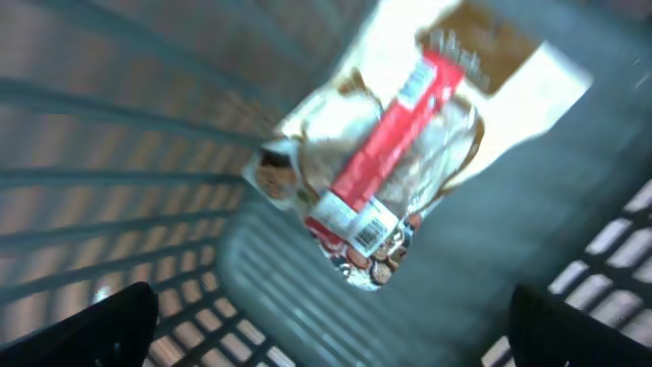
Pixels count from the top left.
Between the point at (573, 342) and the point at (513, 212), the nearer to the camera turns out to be the point at (573, 342).
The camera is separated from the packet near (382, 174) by 25.0 cm.
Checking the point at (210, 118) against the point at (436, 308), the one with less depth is the point at (210, 118).
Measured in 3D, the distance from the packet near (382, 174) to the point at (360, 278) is 8.7 cm.
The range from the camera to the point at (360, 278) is 26.9 cm.
